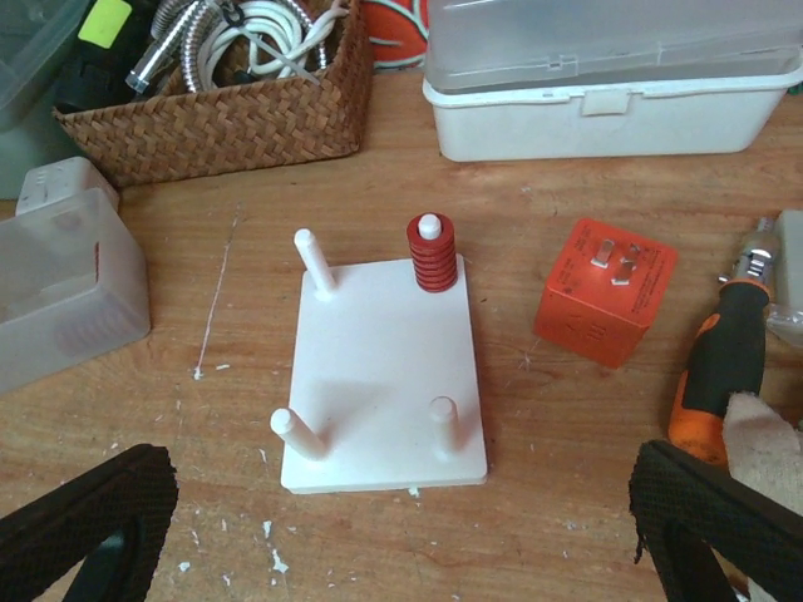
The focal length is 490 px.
Q1. Work out whether the red spring or the white box at [715, 105] is the more distant one.
1. the white box
2. the red spring
A1. 1.

Q2. Do you know how wide the orange block is?
1. 6cm
2. 17cm
3. 10cm
A2. 1.

Q3. Camera-to-orange block range?
1. 8cm
2. 28cm
3. 51cm
4. 15cm
A3. 2.

Q4. Find the depth of the wicker basket.
1. 42cm
2. 23cm
A4. 1.

Q5. How far does the white box at [715, 105] sit from the wicker basket at [180, 134]?
1. 30cm
2. 43cm
A5. 2.

